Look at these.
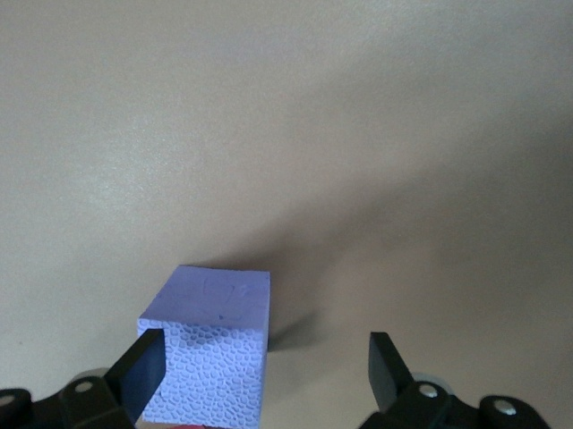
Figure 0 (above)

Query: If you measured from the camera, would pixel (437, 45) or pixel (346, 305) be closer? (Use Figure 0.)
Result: pixel (437, 45)
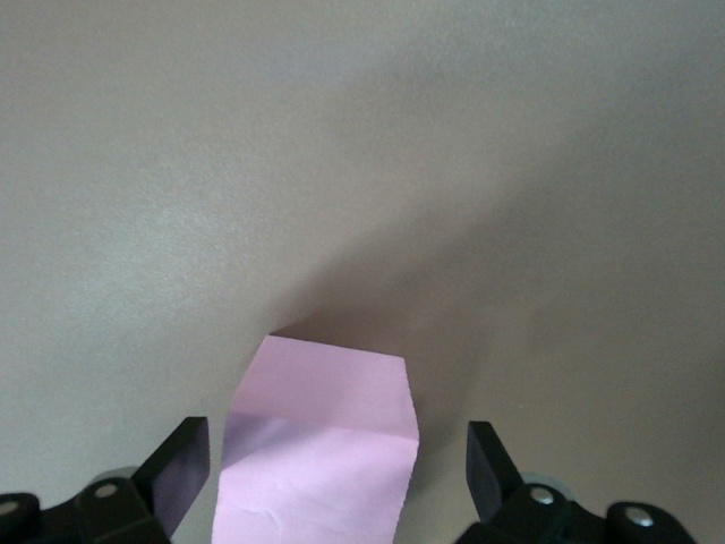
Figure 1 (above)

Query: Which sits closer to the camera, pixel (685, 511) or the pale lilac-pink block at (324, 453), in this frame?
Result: pale lilac-pink block at (324, 453)
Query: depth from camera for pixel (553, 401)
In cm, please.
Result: 20.1
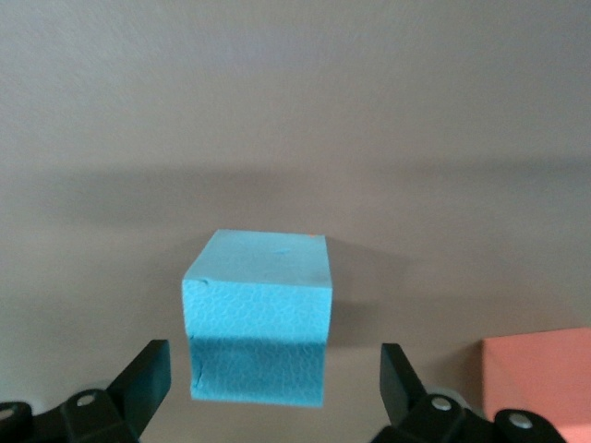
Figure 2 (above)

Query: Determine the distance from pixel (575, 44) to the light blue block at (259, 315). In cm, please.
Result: 17.7
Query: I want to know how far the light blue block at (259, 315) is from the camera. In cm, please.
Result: 13.9
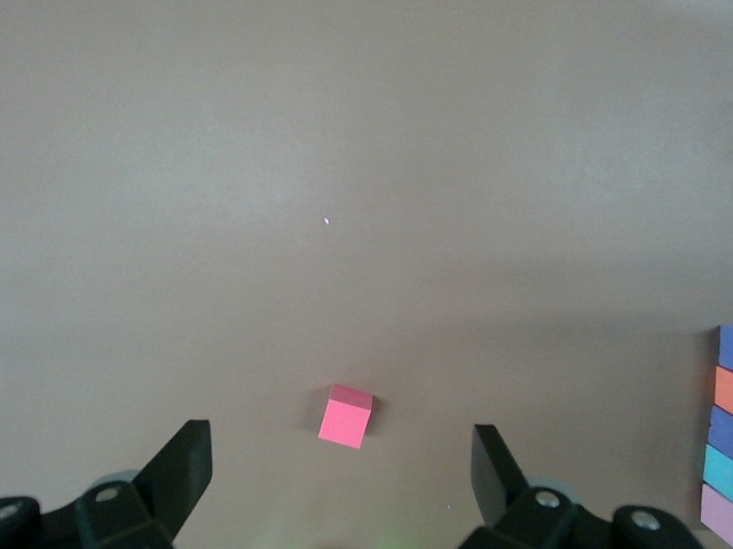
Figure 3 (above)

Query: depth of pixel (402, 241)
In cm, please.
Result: 63.2
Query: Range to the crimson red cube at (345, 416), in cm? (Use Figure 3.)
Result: 61.6
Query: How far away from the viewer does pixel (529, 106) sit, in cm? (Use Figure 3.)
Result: 60.0
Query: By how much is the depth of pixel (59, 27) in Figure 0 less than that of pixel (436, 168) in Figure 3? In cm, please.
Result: 43.3
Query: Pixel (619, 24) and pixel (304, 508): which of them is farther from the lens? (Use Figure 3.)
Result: pixel (304, 508)
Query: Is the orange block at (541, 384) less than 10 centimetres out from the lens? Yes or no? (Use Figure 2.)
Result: no
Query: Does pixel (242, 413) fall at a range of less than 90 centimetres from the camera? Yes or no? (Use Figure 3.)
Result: yes
